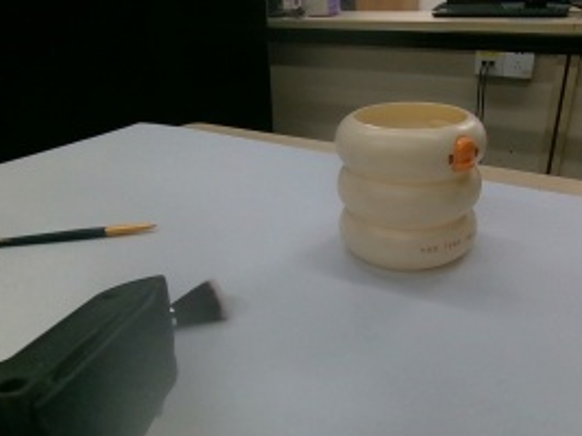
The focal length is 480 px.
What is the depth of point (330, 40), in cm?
129.4
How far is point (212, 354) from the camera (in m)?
0.265
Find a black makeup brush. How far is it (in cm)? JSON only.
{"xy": [197, 304], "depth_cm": 28.6}
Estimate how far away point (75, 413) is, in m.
0.060
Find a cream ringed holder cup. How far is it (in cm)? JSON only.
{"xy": [410, 184], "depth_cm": 30.0}
